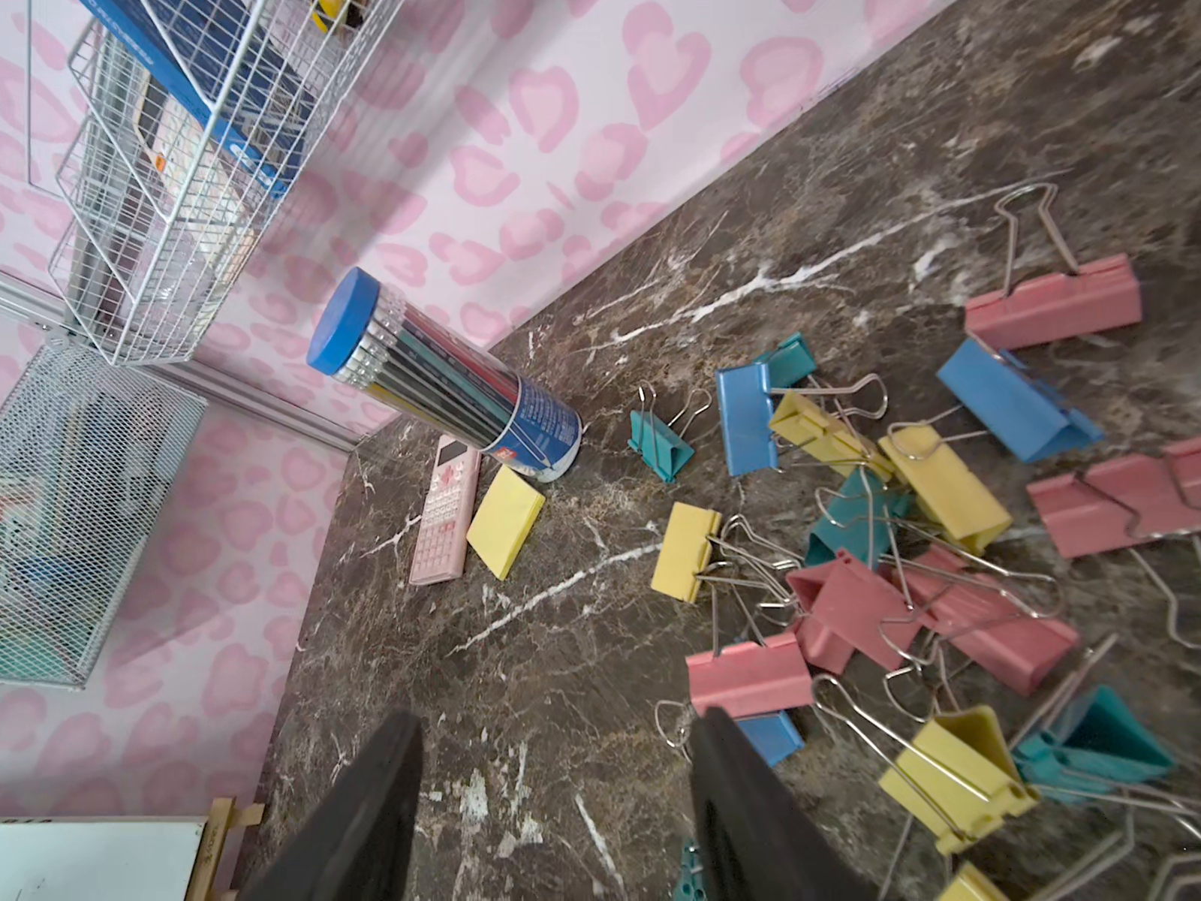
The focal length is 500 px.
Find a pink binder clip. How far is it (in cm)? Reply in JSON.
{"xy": [1060, 305], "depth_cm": 20.2}
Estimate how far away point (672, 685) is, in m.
0.285
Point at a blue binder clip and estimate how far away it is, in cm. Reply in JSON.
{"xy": [1020, 408], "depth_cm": 19.5}
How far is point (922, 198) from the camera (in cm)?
27.8
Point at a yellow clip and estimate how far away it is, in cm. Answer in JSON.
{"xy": [960, 504], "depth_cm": 19.7}
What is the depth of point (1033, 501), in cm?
19.3
